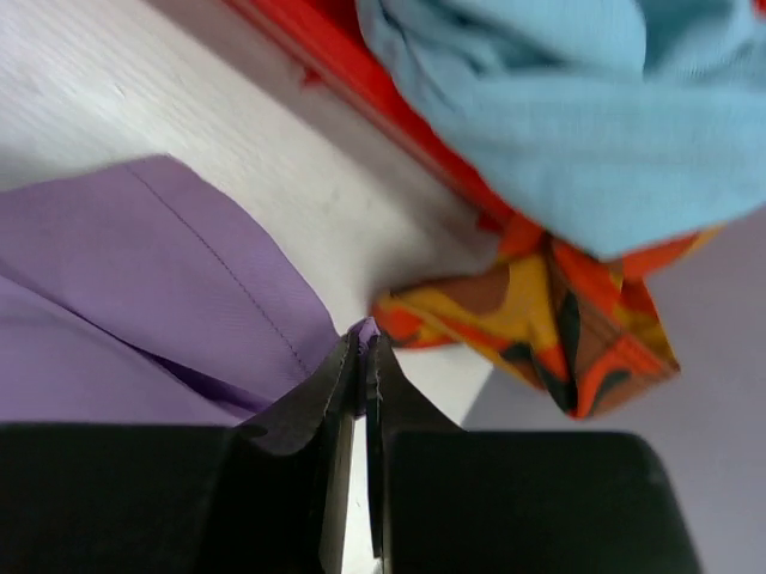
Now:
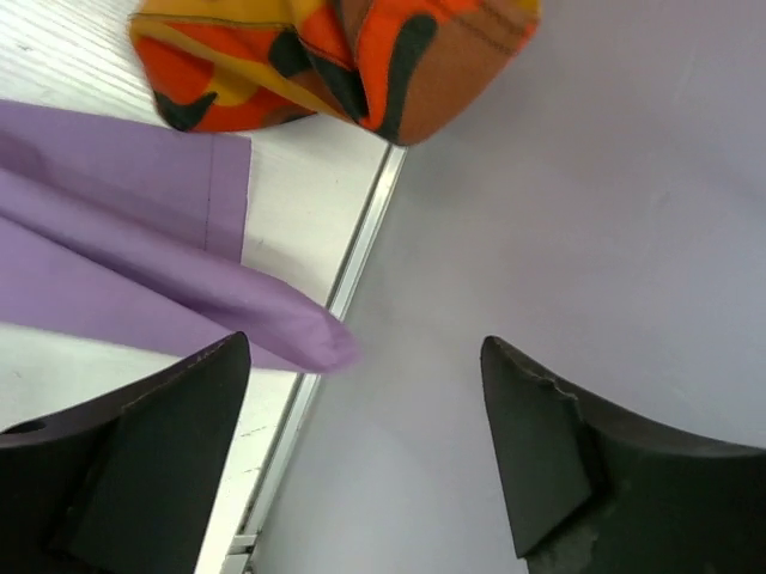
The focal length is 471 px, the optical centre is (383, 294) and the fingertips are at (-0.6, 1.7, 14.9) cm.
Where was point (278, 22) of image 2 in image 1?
[519, 339]
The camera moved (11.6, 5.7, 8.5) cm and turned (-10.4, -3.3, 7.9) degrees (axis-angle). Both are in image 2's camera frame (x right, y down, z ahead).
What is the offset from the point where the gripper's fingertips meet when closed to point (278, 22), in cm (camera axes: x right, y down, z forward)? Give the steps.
Match in image 1: (519, 339)
Lens distortion: small
Without the rotation = (519, 339) rotated by (10.4, 3.3, -7.9) degrees = (548, 232)
Shift in x = 548 - 278 = 270 px
Pixels from centre = 548 - 383 = 165 px
Depth = (focal length * move right - pixels from centre * move ahead) / shift = (471 * 11.6 - 165 * 8.5) / 270 = (5463.6 - 1402.5) / 270 = 4061.1 / 270 = 15.0 cm
Right of the camera = (x - centre x) * depth / focal length = (278 - 383) * 15.0 / 471 = -3.3 cm
Down from the camera = (y - centre y) * depth / focal length = (22 - 294) * 15.0 / 471 = -8.7 cm
Offset = (right, down, depth) - fingertips = (-3.3, -8.7, 15.0) - (-0.6, 1.7, 14.9) = (-2.7, -10.4, 0.1) cm
Between the fingers? no
